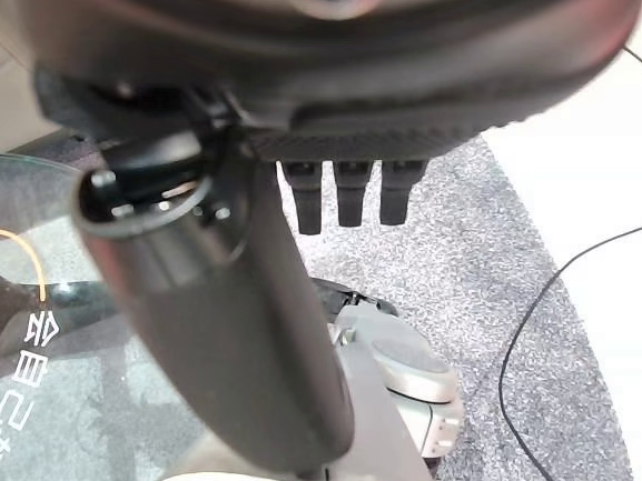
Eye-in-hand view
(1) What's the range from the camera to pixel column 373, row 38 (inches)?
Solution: 1.8 in
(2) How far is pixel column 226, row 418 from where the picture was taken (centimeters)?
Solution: 7.5 cm
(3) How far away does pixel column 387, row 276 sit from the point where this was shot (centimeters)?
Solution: 57.7 cm
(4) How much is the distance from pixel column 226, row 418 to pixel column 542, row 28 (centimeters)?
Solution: 9.1 cm
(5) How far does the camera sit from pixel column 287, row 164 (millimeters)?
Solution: 107 mm
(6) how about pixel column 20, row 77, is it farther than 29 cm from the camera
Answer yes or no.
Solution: yes
